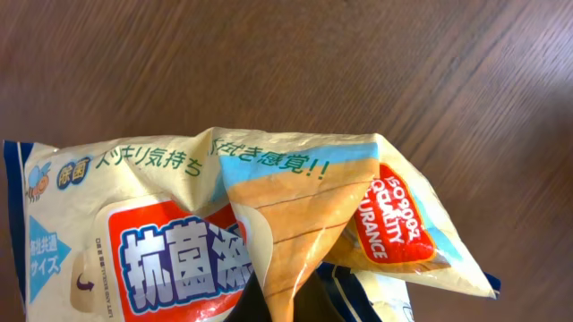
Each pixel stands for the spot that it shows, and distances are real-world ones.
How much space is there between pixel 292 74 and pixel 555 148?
0.552 ft

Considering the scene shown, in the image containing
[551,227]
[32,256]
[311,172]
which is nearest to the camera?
[311,172]

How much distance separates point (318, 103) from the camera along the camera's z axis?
0.186 m

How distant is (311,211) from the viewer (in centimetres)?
7.6

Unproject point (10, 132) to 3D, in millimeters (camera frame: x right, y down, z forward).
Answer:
(-198, -21, 205)

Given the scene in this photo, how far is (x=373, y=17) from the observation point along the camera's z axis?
0.591ft

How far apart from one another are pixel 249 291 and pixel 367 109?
145 mm

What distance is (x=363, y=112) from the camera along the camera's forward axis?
0.184 meters

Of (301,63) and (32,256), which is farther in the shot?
(301,63)

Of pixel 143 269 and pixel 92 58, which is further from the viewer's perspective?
pixel 92 58

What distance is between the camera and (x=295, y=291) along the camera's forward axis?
6.8 centimetres

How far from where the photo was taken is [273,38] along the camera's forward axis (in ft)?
0.611

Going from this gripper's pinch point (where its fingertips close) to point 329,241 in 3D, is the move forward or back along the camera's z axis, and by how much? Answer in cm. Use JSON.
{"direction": "back", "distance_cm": 2.0}

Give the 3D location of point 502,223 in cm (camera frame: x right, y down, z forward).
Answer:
(13.6, 3.9, 18.2)

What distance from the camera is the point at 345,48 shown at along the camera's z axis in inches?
7.19

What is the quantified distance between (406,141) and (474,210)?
2.42 inches

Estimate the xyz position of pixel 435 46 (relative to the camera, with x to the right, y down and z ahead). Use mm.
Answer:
(91, -71, 178)

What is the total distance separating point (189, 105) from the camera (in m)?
0.193

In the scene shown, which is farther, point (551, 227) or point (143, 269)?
point (551, 227)

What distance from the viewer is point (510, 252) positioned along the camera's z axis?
0.598ft

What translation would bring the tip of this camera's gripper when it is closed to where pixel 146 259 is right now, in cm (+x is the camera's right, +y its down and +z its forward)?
(-4.6, -0.1, 0.0)

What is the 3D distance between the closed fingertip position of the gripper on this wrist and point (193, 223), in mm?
33

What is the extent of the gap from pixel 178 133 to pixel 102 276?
0.378ft

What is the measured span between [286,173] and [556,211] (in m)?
0.195

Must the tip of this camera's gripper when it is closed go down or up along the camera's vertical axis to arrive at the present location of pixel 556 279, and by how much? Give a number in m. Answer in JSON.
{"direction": "down", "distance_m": 0.041}

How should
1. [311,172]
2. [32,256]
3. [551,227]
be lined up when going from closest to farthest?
[311,172]
[32,256]
[551,227]

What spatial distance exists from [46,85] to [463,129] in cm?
28.1
